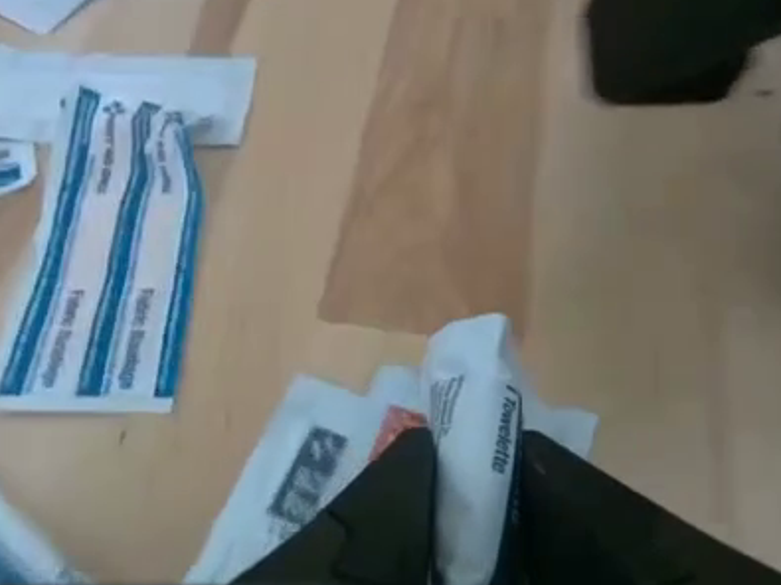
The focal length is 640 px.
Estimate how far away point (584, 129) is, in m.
0.165
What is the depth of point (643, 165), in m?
0.160
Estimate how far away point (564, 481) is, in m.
0.084
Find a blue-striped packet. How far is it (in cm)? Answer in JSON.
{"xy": [87, 358], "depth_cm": 13.4}
